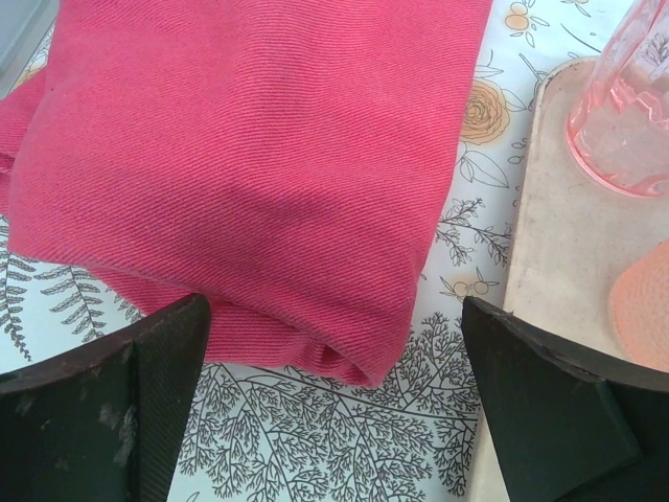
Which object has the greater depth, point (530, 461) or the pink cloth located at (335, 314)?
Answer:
The pink cloth located at (335, 314)
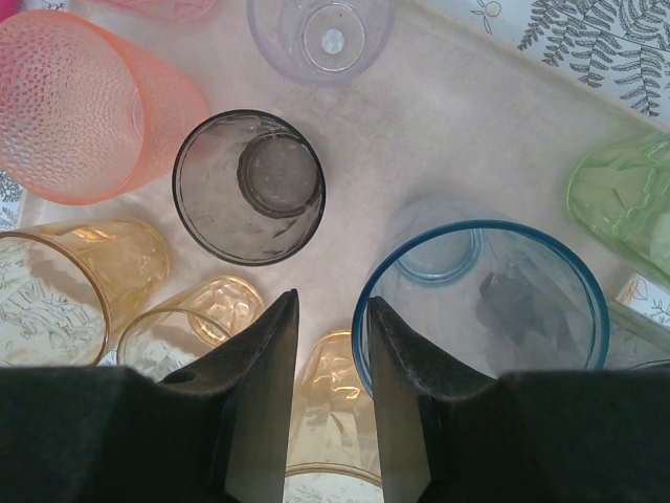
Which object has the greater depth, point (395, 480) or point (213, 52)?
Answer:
Point (213, 52)
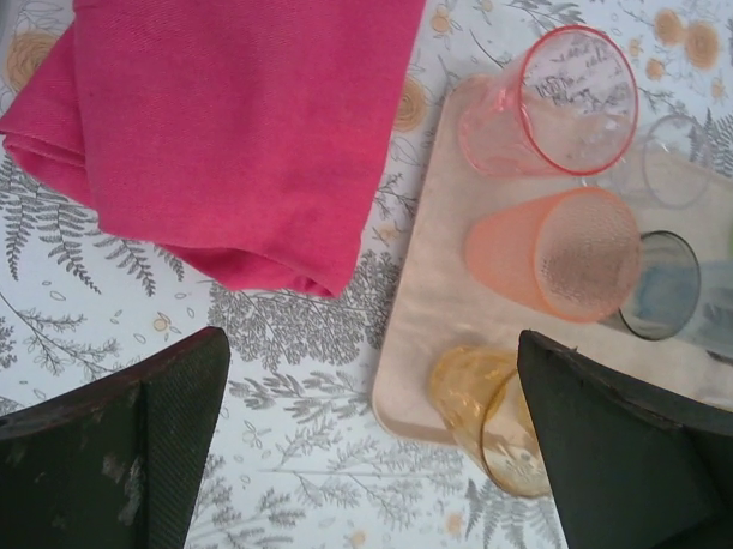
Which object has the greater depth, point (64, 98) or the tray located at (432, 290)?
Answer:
The tray located at (432, 290)
